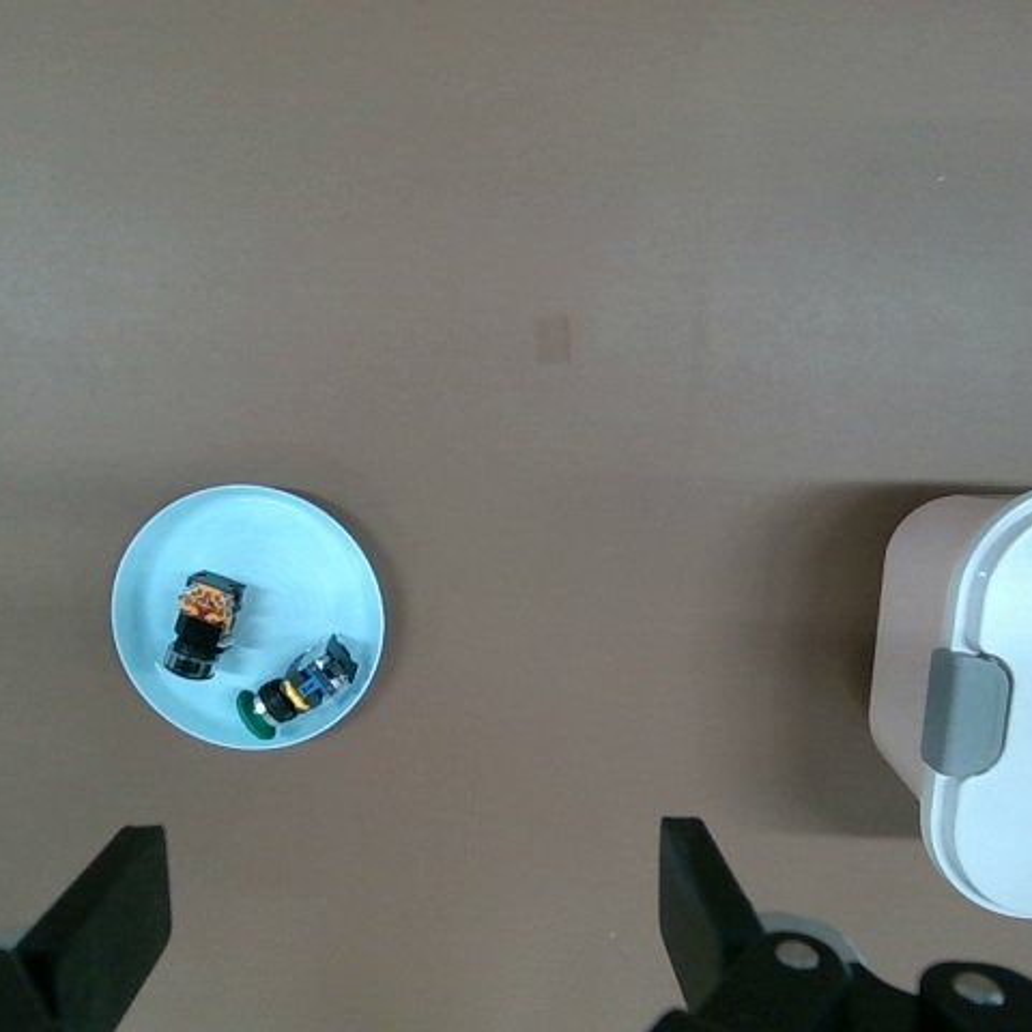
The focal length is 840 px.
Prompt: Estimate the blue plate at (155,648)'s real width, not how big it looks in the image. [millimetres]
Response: 185 millimetres.

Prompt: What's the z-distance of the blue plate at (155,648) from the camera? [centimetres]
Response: 58 centimetres.

